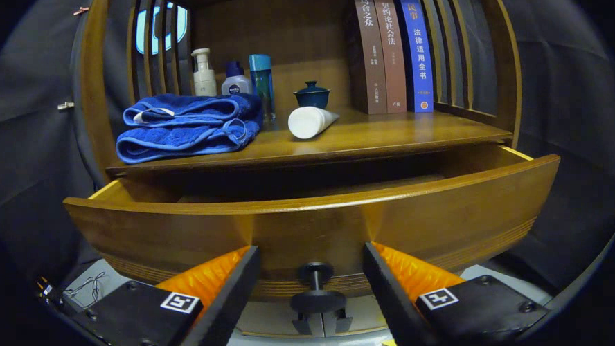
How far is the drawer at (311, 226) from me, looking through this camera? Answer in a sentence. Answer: That's 138mm.
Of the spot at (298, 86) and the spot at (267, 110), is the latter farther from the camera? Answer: no
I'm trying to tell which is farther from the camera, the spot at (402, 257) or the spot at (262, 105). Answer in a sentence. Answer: The more distant is the spot at (262, 105).
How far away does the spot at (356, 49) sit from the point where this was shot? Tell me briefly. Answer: 359mm or so.
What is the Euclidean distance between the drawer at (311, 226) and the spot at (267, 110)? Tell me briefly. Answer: Roughly 319mm.
